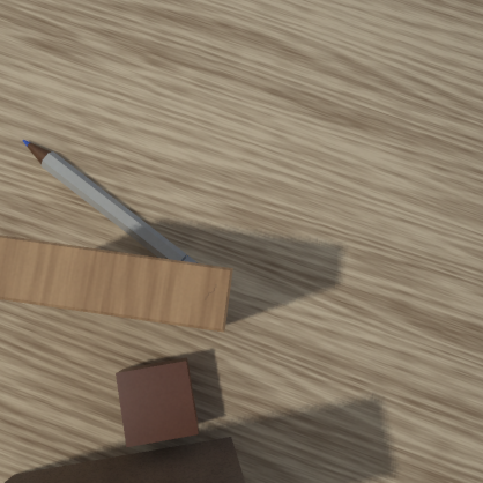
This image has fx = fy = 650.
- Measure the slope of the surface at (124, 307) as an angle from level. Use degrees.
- 1 deg
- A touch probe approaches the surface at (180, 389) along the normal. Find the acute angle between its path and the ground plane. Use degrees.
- 90 deg
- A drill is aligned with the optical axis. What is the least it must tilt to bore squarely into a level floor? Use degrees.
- 8 deg
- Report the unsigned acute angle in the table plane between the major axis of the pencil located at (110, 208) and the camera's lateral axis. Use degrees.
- 37 deg
